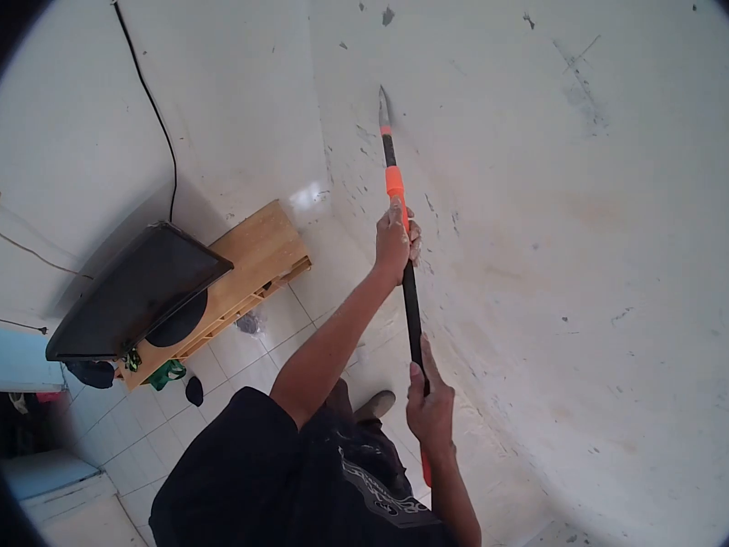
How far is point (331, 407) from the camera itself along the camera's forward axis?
2.125 ft

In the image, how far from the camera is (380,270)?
41.8 cm

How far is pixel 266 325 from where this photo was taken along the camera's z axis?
1.376m

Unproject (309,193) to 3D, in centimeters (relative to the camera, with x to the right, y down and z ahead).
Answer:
(-26.9, -38.3, 129.2)

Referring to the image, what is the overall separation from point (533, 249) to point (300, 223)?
4.225 ft

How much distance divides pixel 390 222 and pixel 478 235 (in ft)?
0.623

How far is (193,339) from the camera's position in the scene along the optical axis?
1107 millimetres

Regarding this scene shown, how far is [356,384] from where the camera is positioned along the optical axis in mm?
1323

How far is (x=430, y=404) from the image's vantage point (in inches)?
13.87

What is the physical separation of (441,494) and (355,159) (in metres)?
0.880

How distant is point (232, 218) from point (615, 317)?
1.246 m

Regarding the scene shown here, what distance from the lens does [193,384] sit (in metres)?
1.296

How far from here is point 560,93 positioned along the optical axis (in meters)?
0.192

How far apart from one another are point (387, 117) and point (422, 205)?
0.224 metres

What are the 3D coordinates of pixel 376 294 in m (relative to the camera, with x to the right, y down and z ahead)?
(0.018, 0.031, 0.420)

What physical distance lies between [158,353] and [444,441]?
4.296ft

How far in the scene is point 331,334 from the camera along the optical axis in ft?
1.301

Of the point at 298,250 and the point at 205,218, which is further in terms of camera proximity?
the point at 298,250

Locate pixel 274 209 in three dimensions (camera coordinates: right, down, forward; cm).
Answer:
(-39.7, -27.7, 116.5)
